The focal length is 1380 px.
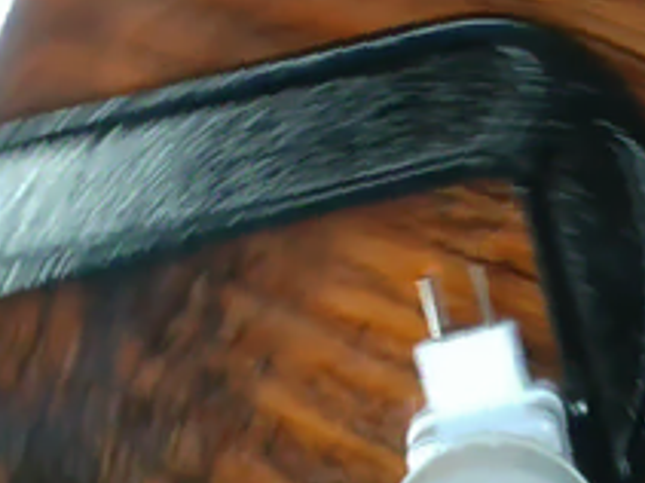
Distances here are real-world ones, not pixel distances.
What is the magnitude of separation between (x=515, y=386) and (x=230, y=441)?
3.34 inches

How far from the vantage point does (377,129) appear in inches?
14.76

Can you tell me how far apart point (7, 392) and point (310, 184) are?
0.346ft

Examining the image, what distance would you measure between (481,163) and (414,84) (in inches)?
1.12

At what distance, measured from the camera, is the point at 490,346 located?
1.212 ft

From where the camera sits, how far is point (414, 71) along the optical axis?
1.222 ft

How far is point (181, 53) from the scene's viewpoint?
39.2cm

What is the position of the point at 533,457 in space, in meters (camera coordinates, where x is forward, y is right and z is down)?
(0.290, 0.044, 0.045)

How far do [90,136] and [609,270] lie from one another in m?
0.15

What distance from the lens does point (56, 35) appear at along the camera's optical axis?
1.302ft

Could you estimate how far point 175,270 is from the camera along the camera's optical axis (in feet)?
1.30

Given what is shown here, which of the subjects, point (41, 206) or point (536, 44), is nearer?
point (536, 44)

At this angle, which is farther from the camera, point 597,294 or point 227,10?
point 227,10

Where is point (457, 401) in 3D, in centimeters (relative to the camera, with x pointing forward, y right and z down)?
(36.9, 3.6, 4.3)

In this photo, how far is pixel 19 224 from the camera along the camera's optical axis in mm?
393

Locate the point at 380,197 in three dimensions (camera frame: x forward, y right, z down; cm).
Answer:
(38.0, 1.6, -1.2)

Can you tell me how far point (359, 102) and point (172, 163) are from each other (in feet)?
0.18

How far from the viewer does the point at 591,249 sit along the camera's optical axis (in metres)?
0.36

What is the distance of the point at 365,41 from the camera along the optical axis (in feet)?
1.23

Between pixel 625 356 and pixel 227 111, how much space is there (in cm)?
12.6

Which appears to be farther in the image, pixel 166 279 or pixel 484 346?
pixel 166 279
